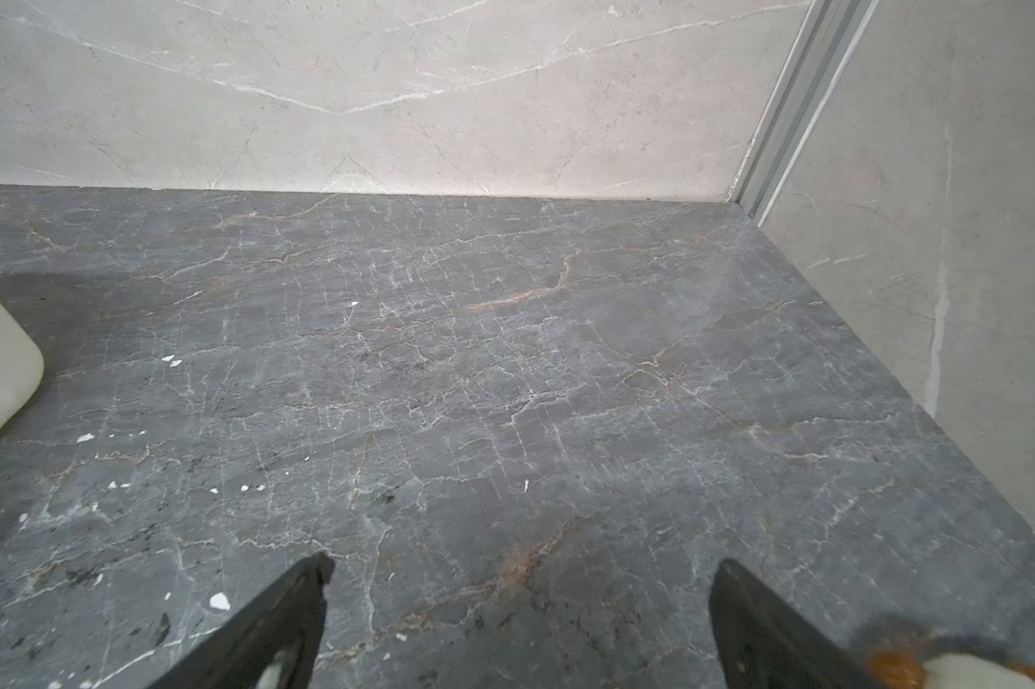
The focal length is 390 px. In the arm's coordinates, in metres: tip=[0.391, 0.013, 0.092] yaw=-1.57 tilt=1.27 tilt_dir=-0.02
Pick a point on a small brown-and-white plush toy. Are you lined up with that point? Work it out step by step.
Small brown-and-white plush toy: pixel (955, 676)
Where the gripper would land if lowered vertically: (517, 657)
Error right in the image: about 0.157 m
Error up in the image: about -0.006 m
Image right, in the arm's axes = (cos(yaw), sin(yaw)) = (cos(-1.57), sin(-1.57)) = (0.001, -1.000)
Image up, in the arm's axes = (-sin(yaw), cos(yaw)) = (1.000, 0.001)
Move = error right * image right + error up * image up = 0.157 * (0.001, -1.000) + (-0.006) * (1.000, 0.001) = (-0.006, -0.157) m
Target = tip + move = (0.391, 0.013) + (-0.006, -0.157) = (0.385, -0.144) m
Length of the move = sqrt((-0.006)^2 + (-0.157)^2) = 0.157 m
Lined up (within 0.02 m)? 0.157 >= 0.02, so no
